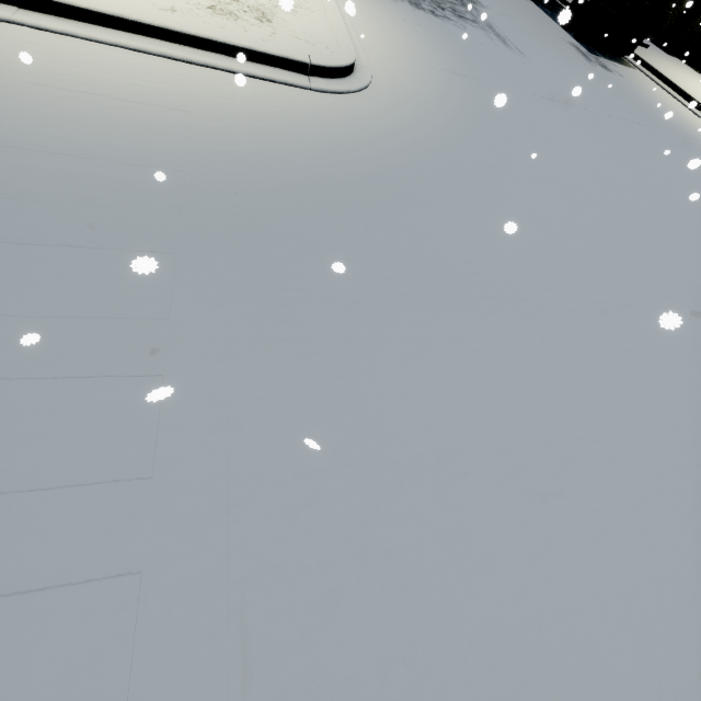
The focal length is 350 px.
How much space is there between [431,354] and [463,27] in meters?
13.5

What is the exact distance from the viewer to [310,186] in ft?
15.7

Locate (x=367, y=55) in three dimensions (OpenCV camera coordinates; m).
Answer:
(0.39, -6.71, 7.97)

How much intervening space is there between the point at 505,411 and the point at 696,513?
2189 millimetres

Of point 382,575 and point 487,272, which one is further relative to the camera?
point 487,272

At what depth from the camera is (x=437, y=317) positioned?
4094mm

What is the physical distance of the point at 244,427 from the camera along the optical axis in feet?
9.37

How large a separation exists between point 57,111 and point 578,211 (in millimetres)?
8187

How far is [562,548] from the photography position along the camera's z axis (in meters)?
3.01

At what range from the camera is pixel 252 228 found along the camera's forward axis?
4066mm

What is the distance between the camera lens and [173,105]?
16.3 feet

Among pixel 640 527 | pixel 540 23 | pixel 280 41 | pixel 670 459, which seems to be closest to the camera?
pixel 640 527

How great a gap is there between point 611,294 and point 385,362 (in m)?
4.17

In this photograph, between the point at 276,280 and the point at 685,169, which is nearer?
the point at 276,280

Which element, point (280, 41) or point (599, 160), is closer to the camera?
point (280, 41)

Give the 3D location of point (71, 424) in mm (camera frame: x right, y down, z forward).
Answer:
(-2024, 537, 2545)

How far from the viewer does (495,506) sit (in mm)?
3051

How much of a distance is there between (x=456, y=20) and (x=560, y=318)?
42.2 feet

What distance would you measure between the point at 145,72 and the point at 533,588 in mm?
7902

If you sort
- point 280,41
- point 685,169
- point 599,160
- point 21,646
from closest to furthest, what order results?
point 21,646 < point 280,41 < point 599,160 < point 685,169

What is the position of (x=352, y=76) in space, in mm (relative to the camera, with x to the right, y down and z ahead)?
(33, -5452, 6965)

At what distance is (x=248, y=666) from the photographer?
83.6 inches

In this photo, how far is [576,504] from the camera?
3.27 m
